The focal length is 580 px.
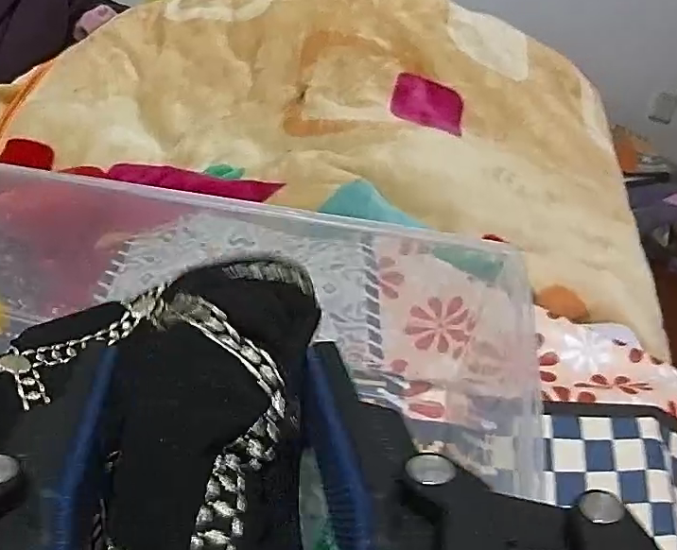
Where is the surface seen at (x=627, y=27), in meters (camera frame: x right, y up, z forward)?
(0.839, 0.638, 1.378)

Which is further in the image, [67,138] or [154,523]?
[67,138]

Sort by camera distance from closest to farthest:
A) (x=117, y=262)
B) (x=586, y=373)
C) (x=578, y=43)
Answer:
(x=117, y=262)
(x=586, y=373)
(x=578, y=43)

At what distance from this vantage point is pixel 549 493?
209 millimetres

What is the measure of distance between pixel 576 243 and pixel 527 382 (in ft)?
1.397

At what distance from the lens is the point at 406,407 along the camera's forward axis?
0.755 ft

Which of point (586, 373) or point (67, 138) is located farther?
point (67, 138)

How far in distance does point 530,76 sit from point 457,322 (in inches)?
22.61

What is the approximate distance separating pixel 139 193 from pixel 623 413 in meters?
0.224

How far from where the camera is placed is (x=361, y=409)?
0.101 metres

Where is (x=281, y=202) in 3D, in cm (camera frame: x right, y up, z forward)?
(-4.3, 5.5, 44.1)

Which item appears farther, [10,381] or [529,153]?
[529,153]

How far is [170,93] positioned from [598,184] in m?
0.507

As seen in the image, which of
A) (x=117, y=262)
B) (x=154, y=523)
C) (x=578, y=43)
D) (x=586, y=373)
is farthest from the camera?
(x=578, y=43)

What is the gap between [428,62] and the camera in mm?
657

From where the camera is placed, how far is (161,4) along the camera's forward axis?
71.4cm

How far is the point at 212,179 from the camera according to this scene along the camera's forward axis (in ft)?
1.533

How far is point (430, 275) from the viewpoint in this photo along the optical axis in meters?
0.204

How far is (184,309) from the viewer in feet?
0.396

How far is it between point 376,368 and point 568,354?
126 mm

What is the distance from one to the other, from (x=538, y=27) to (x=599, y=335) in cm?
135.2

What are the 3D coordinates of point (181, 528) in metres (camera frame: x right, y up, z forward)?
(-0.025, -0.045, 0.094)

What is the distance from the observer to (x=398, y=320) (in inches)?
8.66
